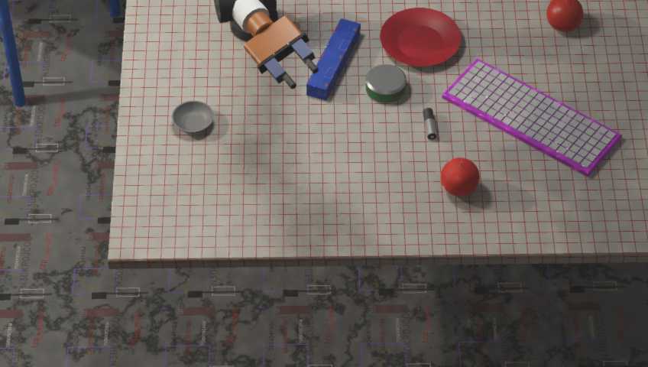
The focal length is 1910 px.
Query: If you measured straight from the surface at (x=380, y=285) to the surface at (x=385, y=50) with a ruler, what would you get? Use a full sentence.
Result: The actual distance between the surface at (x=380, y=285) and the surface at (x=385, y=50) is close to 0.64 metres.
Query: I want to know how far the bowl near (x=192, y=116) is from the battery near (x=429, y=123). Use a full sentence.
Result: The straight-line distance between the bowl near (x=192, y=116) and the battery near (x=429, y=123) is 0.49 metres.
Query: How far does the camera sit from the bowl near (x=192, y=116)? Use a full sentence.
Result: As far as I can tell, the bowl near (x=192, y=116) is 3.96 metres from the camera.
